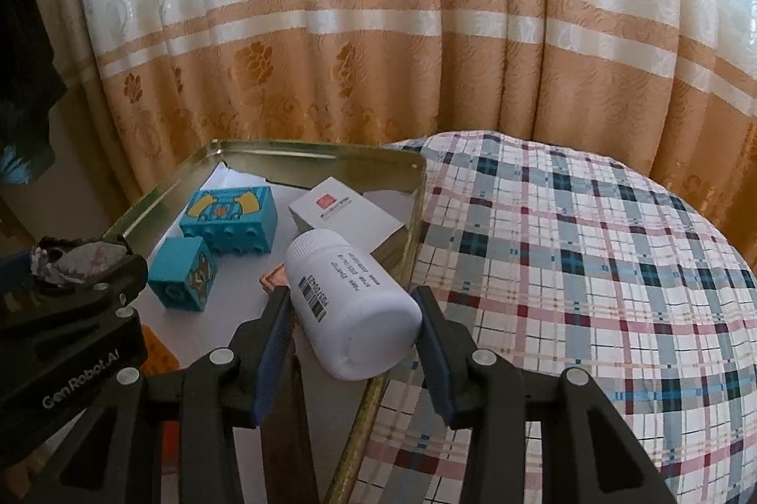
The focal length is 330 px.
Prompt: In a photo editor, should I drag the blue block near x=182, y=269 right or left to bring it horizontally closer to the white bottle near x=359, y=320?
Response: right

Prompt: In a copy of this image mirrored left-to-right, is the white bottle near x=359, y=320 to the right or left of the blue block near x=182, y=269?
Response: left

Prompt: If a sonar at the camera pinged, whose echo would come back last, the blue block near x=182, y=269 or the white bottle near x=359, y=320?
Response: the blue block

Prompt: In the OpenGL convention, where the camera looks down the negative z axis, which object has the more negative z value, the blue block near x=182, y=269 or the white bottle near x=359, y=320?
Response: the blue block

